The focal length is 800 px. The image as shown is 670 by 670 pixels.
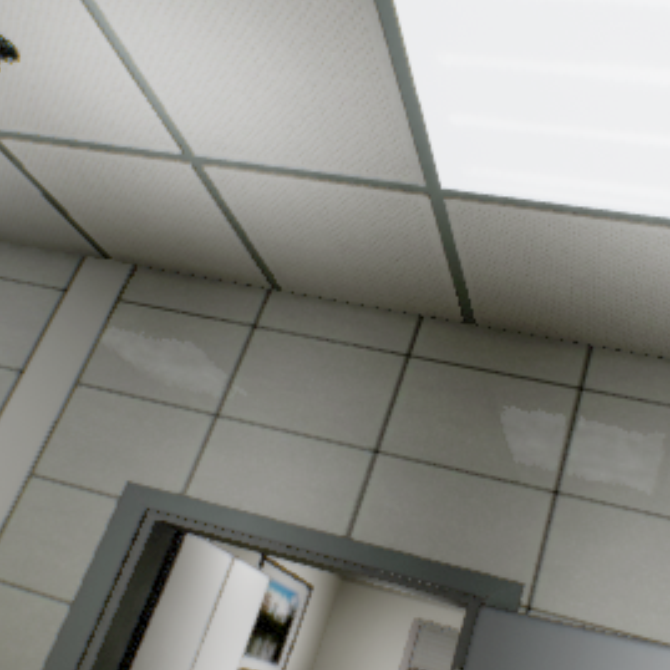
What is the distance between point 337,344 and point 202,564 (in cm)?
145

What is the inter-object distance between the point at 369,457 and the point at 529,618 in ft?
3.35

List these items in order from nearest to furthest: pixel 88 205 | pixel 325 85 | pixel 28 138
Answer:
pixel 325 85
pixel 28 138
pixel 88 205

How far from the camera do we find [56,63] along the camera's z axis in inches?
119

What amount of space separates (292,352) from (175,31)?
5.52ft

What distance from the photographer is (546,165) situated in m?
2.52

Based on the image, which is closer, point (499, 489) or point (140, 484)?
point (499, 489)

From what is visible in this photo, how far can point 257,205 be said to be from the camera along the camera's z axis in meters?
3.40

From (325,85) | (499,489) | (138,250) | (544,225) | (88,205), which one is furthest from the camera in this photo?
(138,250)

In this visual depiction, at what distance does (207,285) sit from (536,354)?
5.73 feet

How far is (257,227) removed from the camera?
3.58 meters

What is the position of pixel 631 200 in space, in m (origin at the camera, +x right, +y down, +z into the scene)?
(0.98, -0.44, 2.51)

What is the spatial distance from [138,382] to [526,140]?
240 cm

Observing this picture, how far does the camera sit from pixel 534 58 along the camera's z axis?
2158mm

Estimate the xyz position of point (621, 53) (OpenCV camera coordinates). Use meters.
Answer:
(0.76, -0.73, 2.03)

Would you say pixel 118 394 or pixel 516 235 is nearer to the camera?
pixel 516 235

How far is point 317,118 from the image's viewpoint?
2744mm

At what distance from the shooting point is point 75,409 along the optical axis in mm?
4112

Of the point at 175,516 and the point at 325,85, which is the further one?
the point at 175,516

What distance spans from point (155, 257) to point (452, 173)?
199cm

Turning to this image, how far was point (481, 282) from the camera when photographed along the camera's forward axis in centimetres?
331

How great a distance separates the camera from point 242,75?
269 centimetres

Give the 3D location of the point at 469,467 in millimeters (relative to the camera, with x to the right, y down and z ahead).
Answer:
(599, 578, 3382)
